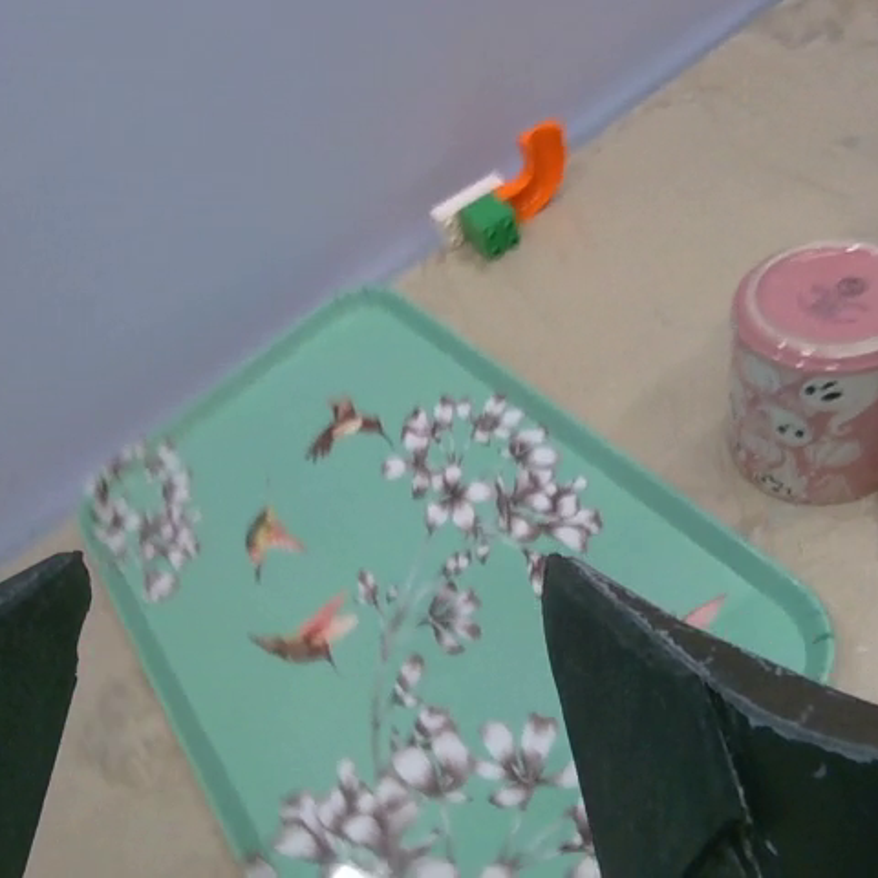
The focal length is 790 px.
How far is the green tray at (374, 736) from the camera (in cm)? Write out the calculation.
True size ≈ 30.7 cm
Opposite edges: (206, 791), (610, 448)
Size in the image = √((610 − 206)² + (791 − 448)²) = 530 px
Distance from the camera = focal length × true size ÷ size in the image = 790 × 30.7 ÷ 530 = 45.8 cm
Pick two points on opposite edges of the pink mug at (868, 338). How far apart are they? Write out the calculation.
True size ≈ 12.5 cm
Opposite edges: (864, 494), (871, 245)
Size in the image = √((871 − 864)² + (494 − 245)²) = 249 px
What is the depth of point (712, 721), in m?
0.080
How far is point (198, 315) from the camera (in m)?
0.633
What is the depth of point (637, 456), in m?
0.476
